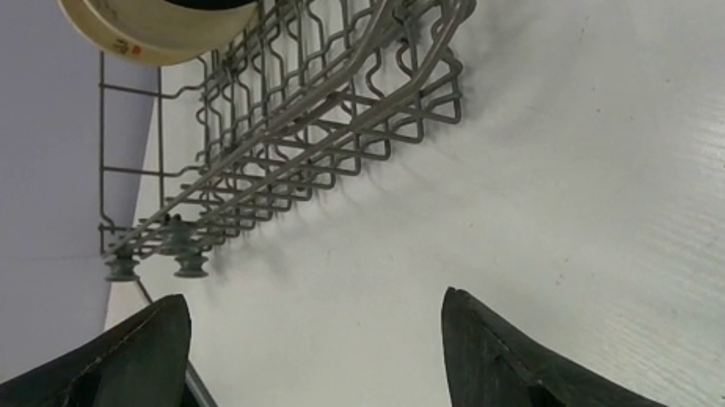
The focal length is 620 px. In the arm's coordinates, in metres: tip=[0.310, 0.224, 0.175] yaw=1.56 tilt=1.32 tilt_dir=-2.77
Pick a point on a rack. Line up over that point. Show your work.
Rack: at (342, 76)
Spot straight below the gripper: (646, 323)
Error right in the picture ≈ -0.054 m
Error up in the picture ≈ 0.096 m
Picture right, in the arm's axes = (cos(yaw), sin(yaw)) = (cos(1.56), sin(1.56)) = (0.011, 1.000)
Picture up, in the arm's axes = (-sin(yaw), cos(yaw)) = (-1.000, 0.011)
Move = error right × picture right + error up × picture up = -0.054 × (0.011, 1.000) + 0.096 × (-1.000, 0.011) = (-0.097, -0.053) m
Target = tip + move = (0.310, 0.224) + (-0.097, -0.053) = (0.213, 0.171) m
Length of the move = √((-0.097)² + (-0.053)²) = 0.111 m
Lined up before moving (within 0.02 m)? 0.111 ≥ 0.02, so no
